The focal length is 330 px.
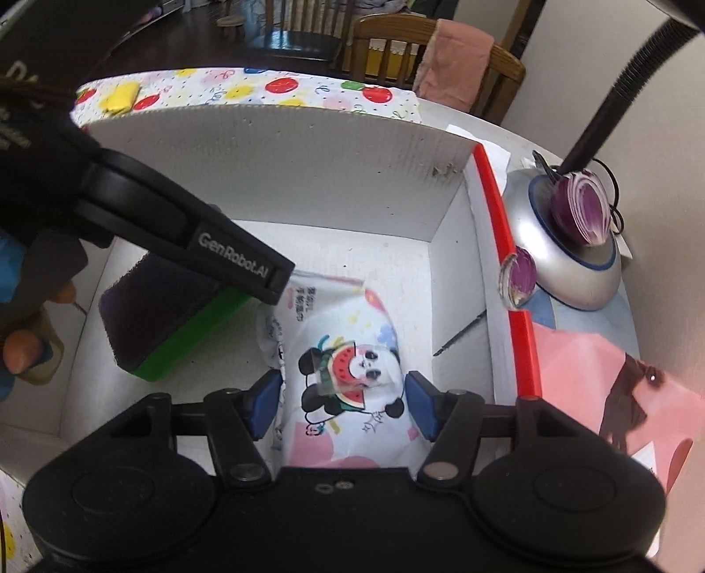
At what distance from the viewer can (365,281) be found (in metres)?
0.239

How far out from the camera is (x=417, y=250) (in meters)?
0.257

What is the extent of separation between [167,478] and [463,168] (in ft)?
0.701

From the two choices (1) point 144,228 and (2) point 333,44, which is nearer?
(1) point 144,228

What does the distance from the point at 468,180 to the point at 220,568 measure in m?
0.207

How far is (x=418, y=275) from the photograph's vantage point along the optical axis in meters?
0.247

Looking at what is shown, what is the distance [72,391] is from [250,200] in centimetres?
20.0

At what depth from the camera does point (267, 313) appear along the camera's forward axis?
0.156 metres

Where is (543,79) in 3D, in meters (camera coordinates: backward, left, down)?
(-0.518, -0.450, -0.503)

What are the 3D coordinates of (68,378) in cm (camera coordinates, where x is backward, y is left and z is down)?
(-17.1, 20.3, 5.7)

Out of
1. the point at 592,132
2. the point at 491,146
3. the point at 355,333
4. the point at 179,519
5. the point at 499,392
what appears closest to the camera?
the point at 179,519

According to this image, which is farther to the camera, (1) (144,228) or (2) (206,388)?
(2) (206,388)

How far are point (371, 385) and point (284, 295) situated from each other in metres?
0.059

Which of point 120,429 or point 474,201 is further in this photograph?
point 474,201

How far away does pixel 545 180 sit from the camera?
0.930 ft

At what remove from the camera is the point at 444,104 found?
0.711m

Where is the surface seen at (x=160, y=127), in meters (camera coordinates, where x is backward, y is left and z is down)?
(-0.168, 0.121, -0.112)

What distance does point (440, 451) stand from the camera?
0.069 meters

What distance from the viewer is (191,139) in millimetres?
180

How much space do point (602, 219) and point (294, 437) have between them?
1.000 feet

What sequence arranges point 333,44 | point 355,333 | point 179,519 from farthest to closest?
point 333,44 → point 355,333 → point 179,519

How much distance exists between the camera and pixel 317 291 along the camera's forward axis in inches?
6.26

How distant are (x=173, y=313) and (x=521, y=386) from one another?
151mm
